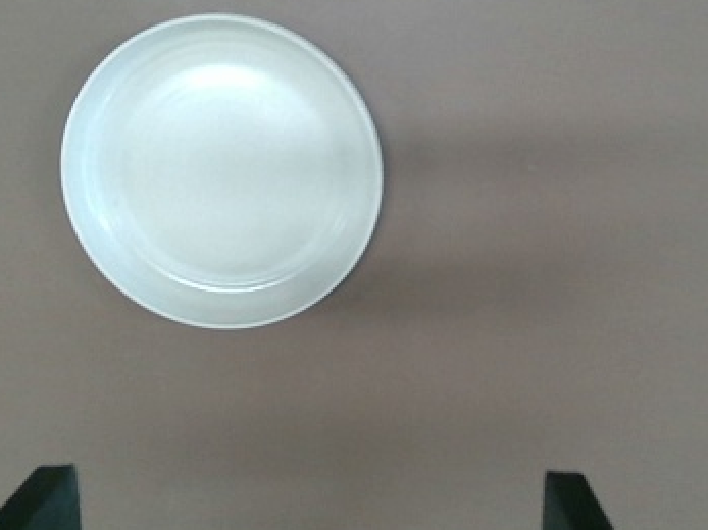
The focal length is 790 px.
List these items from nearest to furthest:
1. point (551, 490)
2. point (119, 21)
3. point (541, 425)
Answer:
1. point (551, 490)
2. point (119, 21)
3. point (541, 425)

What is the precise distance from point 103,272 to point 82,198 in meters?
0.058

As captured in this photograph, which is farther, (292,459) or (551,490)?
(292,459)

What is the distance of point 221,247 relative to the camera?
51.8 centimetres

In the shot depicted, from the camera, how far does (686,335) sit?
528 mm

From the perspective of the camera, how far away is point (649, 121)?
0.487 m

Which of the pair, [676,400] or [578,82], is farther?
[676,400]

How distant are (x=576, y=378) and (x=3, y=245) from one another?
1.294 feet

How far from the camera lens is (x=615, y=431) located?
0.552m

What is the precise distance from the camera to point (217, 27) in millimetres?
464

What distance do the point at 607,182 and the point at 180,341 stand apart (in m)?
0.302

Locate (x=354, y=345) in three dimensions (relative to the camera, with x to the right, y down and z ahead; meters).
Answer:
(0.000, 0.054, 0.539)

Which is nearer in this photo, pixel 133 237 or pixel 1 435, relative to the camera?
pixel 133 237

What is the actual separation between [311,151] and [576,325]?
21.1 cm

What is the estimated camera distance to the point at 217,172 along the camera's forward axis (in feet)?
1.653

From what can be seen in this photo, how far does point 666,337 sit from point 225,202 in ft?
1.003

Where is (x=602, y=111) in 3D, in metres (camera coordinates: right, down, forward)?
(0.156, -0.097, 0.486)

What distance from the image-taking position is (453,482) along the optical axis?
1.863 ft

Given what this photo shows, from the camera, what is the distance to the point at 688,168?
0.495 m

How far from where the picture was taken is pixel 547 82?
48.2 centimetres

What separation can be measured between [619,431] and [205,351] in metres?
0.290

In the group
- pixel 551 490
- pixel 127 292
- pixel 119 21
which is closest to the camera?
pixel 551 490

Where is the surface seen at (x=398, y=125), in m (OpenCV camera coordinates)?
(0.028, -0.088, 0.494)
